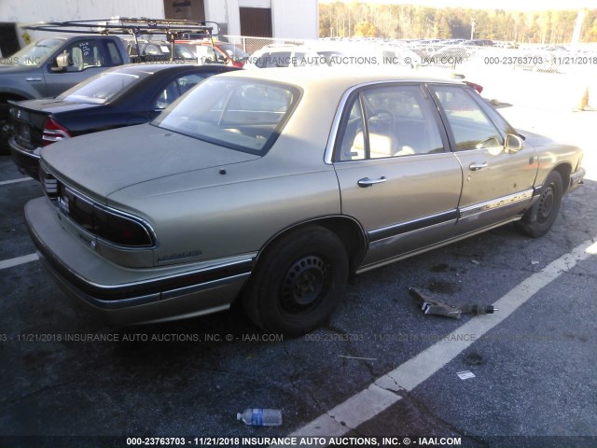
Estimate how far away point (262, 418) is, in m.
2.370
